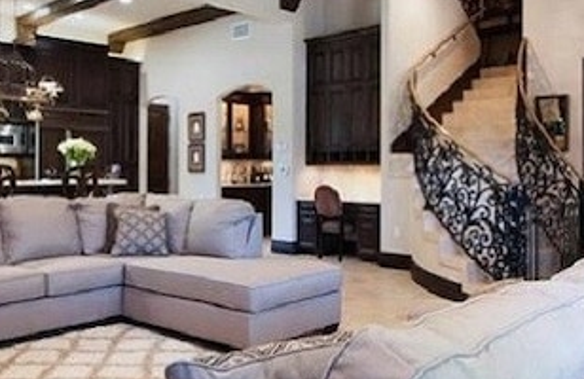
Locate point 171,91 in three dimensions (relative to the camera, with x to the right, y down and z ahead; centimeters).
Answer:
(-202, -165, 1048)

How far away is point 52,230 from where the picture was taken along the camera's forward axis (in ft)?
15.5

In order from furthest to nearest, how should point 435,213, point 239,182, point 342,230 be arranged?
point 239,182, point 342,230, point 435,213

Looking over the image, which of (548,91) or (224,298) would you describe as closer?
(224,298)

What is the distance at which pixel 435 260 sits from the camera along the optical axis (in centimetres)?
604

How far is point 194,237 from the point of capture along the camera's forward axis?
4.86 meters

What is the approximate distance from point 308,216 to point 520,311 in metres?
7.33

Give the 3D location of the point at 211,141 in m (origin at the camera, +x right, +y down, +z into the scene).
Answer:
(-1.26, -0.77, 9.76)

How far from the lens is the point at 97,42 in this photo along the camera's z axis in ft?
36.1

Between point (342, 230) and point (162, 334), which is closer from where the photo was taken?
point (162, 334)

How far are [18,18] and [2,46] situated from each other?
0.73 m

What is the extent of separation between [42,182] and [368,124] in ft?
13.2

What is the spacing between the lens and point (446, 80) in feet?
27.3

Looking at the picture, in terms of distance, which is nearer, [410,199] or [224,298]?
[224,298]

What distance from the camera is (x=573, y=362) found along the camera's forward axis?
1100mm

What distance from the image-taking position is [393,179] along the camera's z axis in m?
7.37

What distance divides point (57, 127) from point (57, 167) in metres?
0.62

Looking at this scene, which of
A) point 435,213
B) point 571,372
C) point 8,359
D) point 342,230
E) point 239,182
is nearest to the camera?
point 571,372

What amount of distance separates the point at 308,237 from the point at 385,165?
1.71 metres

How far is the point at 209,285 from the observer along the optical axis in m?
4.02

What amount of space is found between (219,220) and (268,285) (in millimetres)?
1031

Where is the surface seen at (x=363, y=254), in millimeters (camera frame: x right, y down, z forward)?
(906, 820, 7973)

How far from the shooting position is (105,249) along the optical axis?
4965 mm
